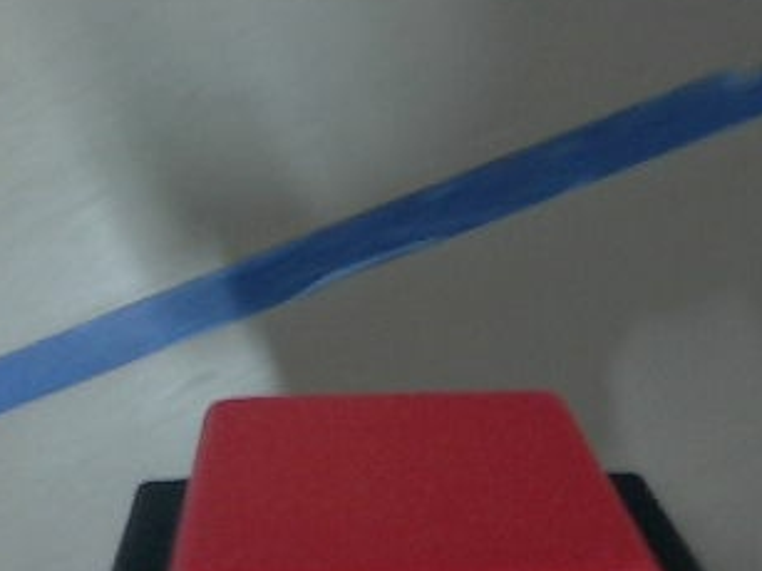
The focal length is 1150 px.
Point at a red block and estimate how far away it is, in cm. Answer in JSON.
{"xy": [393, 554], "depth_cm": 11.1}
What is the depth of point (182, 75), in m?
0.202
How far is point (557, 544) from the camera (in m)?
0.111
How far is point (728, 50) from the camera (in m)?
0.195
